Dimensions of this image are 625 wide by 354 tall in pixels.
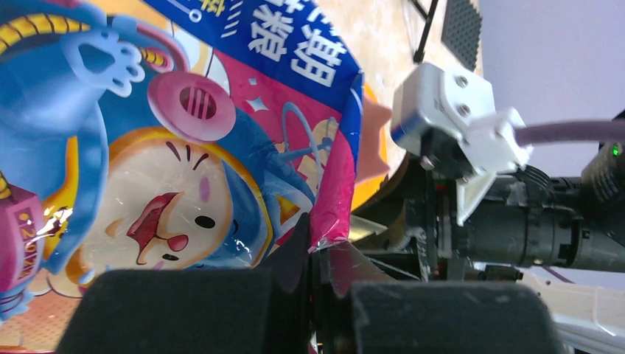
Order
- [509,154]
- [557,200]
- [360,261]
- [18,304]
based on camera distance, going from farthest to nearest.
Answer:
1. [557,200]
2. [18,304]
3. [509,154]
4. [360,261]

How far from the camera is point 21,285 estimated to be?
0.462ft

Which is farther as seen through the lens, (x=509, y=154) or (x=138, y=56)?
(x=138, y=56)

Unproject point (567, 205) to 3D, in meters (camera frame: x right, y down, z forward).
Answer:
(0.139, 0.016, 0.175)

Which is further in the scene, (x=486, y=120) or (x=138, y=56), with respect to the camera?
(x=138, y=56)

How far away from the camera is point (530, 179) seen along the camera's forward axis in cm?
19.1

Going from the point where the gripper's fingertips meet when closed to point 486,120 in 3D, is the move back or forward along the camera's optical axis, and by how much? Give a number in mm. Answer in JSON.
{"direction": "back", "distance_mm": 18}

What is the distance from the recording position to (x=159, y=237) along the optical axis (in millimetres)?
165

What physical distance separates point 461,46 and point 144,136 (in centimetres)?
65.9

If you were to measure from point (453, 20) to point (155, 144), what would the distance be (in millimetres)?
643

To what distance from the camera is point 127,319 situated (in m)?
0.031

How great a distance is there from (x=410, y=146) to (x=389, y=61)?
1.283 ft

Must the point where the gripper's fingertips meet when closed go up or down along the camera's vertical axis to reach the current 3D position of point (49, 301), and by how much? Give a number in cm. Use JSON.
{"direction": "down", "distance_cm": 3.7}

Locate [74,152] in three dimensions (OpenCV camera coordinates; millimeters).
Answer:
(-120, -12, 155)

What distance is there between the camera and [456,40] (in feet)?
2.072

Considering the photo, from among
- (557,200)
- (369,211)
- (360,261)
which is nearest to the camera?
(360,261)

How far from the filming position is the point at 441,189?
0.609ft

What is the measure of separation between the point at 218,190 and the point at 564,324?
1.712ft

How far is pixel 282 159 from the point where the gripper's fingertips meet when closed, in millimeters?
39

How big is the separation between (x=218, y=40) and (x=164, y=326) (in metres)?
0.165

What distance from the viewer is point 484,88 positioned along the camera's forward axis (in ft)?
0.526

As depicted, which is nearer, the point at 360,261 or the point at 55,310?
the point at 360,261

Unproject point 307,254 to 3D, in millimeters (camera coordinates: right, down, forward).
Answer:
(-3, 23, 95)

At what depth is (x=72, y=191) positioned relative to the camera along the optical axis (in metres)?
0.155

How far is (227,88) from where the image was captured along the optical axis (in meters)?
0.170

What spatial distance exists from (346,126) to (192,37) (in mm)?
102

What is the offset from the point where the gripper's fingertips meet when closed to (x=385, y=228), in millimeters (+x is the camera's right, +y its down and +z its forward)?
(58, 24, 123)
